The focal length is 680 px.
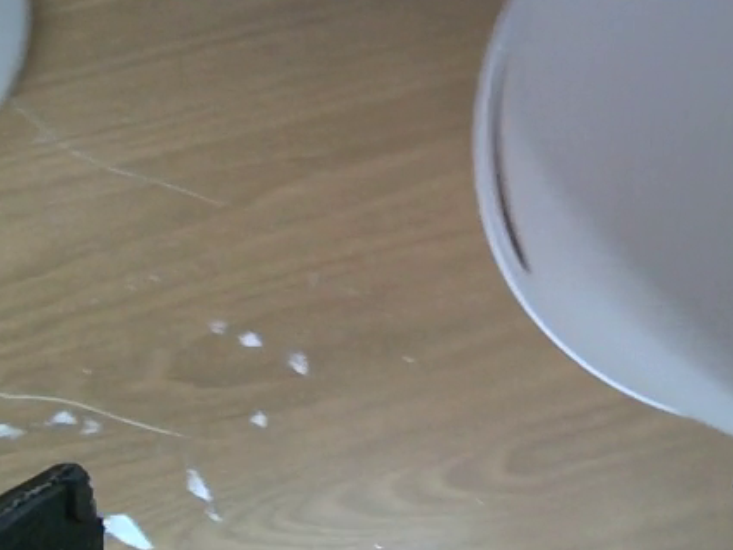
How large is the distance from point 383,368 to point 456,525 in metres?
0.068

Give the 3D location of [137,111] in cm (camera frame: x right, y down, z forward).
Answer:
(-9.0, -6.4, 27.1)

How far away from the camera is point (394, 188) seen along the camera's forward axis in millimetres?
264

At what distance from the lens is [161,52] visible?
0.884ft

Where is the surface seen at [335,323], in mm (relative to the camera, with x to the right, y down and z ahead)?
(-12, 19, 267)

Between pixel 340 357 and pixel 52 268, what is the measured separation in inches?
4.70

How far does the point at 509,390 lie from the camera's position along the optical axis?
0.262 metres

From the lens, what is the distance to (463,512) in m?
0.264

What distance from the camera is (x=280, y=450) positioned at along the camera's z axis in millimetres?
270

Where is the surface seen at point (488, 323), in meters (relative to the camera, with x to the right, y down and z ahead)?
(0.048, 0.019, 0.262)

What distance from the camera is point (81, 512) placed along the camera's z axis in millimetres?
96

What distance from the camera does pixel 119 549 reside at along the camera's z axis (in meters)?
0.276

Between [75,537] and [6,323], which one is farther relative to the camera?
[6,323]

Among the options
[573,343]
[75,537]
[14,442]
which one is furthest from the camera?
[14,442]

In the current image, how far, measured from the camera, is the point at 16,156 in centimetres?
27.5

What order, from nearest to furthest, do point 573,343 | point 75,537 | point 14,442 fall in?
point 75,537, point 573,343, point 14,442

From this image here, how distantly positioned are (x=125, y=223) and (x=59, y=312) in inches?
1.74

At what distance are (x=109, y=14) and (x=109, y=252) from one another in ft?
0.308

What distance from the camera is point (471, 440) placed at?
0.865ft

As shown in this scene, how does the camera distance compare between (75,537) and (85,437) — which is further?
(85,437)

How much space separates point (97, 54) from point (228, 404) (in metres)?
0.147
